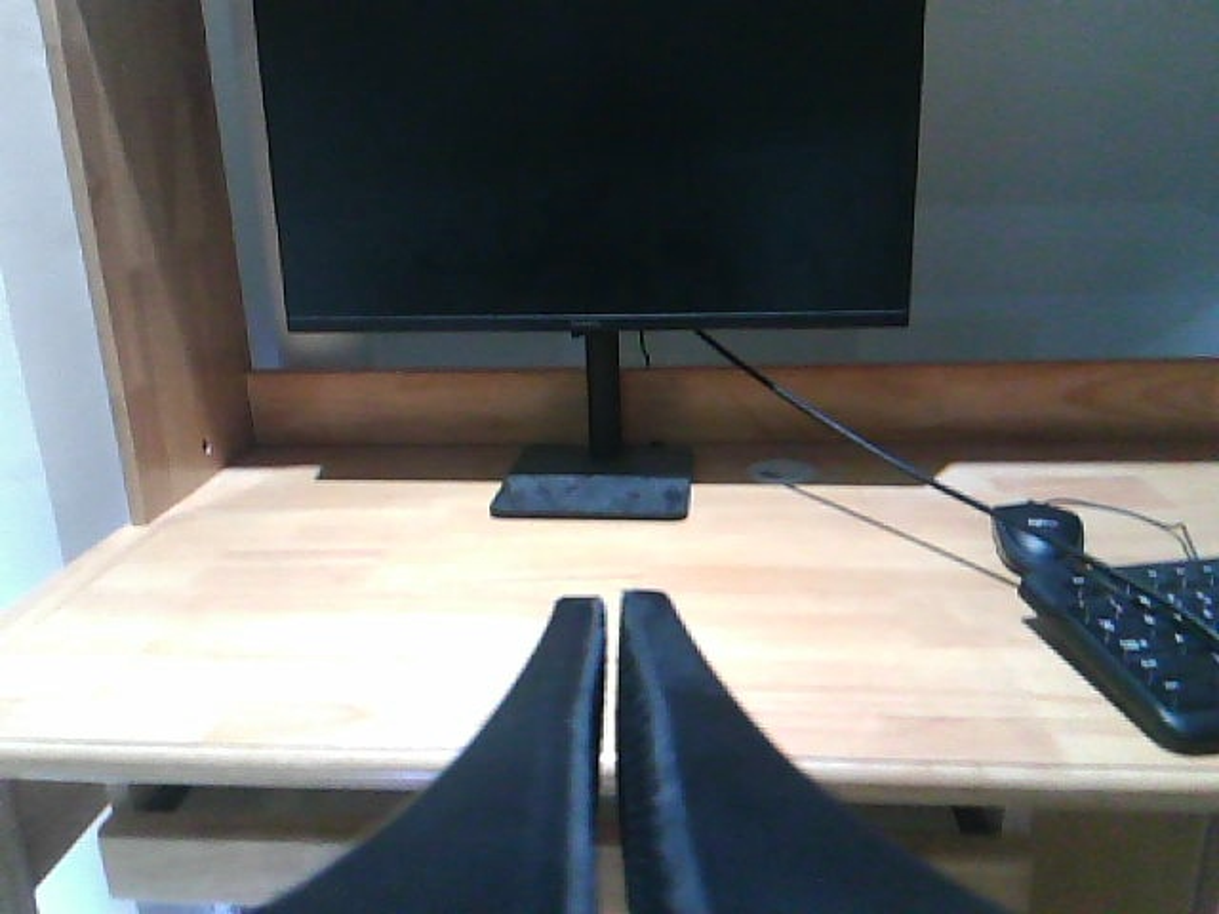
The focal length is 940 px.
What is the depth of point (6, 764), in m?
0.533
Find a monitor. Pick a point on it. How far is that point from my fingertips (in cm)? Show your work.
Where the fingertips would meet: at (612, 660), depth ≈ 12.0 cm
Monitor: at (593, 160), depth ≈ 78.8 cm
Ahead = object depth − fingertip depth = 78.8 − 12.0 = 66.8 cm
Right of the fingertips ≈ -1.5 cm
Down from the fingertips ≈ -25.0 cm
Straight-line distance = √(ahead² + right² + down²) = √(66.8² + (-1.5)² + (-25.0)²) = 71.3 cm
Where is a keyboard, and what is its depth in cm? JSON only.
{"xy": [1143, 638], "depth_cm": 54.5}
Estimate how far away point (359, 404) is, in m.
1.006
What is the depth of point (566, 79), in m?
0.772
